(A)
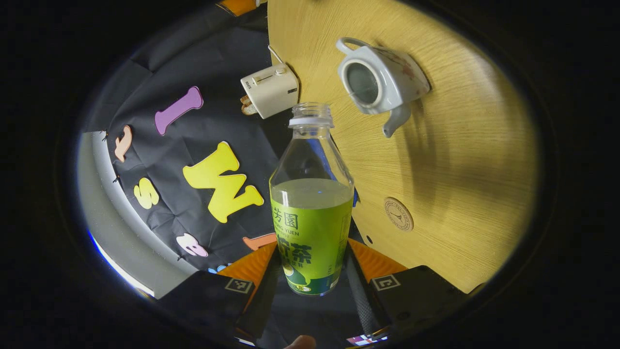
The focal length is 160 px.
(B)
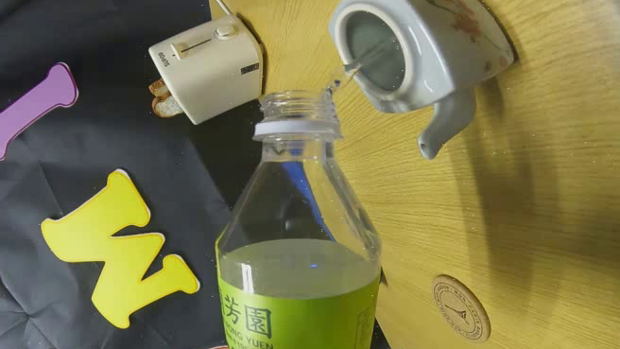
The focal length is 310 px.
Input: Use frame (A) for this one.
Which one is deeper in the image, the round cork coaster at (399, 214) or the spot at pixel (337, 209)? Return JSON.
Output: {"estimate": "round cork coaster at (399, 214)"}
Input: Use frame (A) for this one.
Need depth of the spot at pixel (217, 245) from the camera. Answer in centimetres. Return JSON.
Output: {"estimate_cm": 69.6}
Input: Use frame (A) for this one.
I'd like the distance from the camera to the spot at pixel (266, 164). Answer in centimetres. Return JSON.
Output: {"estimate_cm": 62.3}
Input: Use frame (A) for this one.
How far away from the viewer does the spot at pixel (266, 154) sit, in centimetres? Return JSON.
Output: {"estimate_cm": 61.5}
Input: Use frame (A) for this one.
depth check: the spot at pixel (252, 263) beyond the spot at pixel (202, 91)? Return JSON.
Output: {"estimate": false}
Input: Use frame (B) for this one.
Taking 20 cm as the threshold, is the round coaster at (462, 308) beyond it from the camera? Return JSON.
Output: {"estimate": true}
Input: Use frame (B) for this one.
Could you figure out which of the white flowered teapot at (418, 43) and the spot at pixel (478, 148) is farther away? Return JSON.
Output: {"estimate": "spot at pixel (478, 148)"}
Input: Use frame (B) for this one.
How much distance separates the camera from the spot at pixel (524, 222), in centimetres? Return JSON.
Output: {"estimate_cm": 15.2}
